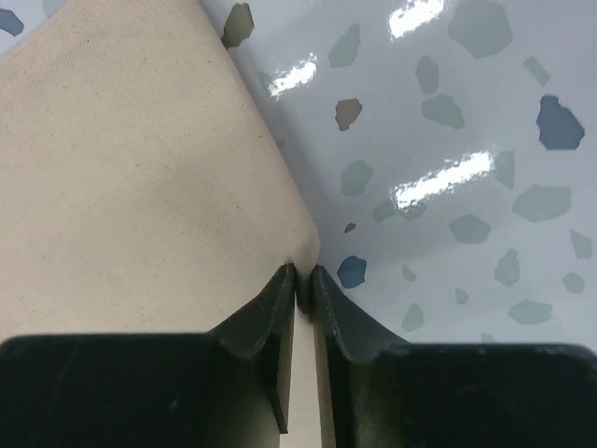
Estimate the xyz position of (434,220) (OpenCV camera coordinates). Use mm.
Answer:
(49, -3, 139)

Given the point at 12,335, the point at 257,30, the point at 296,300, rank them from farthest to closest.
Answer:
the point at 12,335, the point at 296,300, the point at 257,30

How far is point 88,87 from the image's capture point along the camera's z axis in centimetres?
12.6

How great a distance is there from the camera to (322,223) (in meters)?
0.143

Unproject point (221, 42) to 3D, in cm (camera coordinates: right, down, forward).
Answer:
(-2.7, -6.1, 11.8)

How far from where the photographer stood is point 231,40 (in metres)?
0.118

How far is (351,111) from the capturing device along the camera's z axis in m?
0.124

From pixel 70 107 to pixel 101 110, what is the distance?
0.038 ft

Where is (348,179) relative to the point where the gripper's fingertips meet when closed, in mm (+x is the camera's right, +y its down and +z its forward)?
(17, -36, -15)

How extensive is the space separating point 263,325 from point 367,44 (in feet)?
0.297

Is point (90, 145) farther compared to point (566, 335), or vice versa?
point (566, 335)

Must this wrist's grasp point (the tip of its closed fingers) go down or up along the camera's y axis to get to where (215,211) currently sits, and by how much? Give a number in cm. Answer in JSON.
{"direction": "up", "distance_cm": 2.5}

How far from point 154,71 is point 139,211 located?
5.3 cm

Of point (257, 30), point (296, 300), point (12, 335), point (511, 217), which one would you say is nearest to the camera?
point (257, 30)

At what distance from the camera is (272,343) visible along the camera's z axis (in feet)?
0.255

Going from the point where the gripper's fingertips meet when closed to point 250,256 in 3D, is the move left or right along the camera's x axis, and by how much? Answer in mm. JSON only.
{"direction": "left", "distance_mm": 21}

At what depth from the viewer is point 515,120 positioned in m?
0.121

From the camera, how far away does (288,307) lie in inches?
4.82

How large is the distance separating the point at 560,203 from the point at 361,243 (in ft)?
0.241

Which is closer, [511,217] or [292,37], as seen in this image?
[292,37]

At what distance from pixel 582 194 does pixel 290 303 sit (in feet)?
0.365

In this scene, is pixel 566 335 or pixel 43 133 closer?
pixel 43 133

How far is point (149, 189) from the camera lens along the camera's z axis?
0.458 ft

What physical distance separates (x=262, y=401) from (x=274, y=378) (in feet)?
0.055

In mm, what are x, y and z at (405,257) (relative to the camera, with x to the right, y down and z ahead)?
(40, 11, 147)

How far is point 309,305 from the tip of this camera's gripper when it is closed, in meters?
0.016

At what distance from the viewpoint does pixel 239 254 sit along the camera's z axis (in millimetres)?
149
